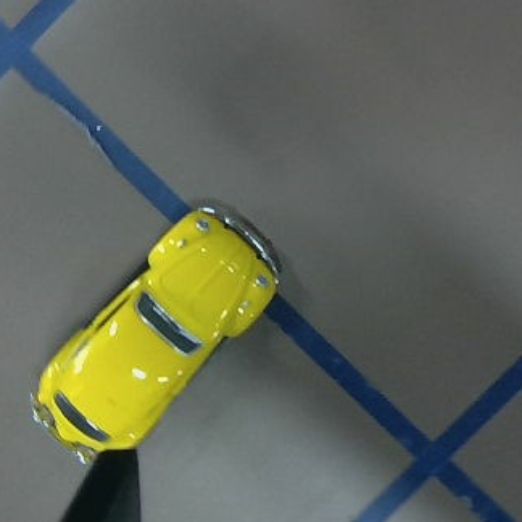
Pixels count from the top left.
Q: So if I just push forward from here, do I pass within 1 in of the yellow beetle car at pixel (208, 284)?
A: No
